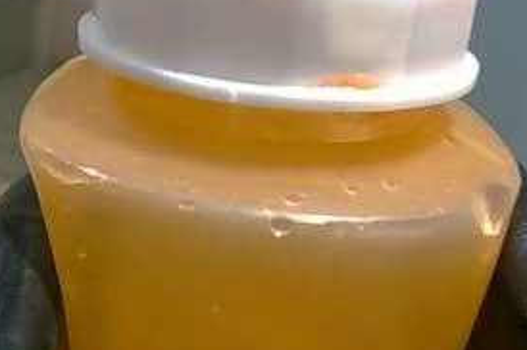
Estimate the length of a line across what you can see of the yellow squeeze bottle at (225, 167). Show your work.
Physical size ≈ 4.3 cm
Edge pixels: (37, 182), (505, 146)
Size in the image = √((505 − 37)² + (182 − 146)²) = 469 px
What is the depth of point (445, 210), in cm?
6.2
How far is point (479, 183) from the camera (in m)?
0.067
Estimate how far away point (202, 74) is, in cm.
6.2
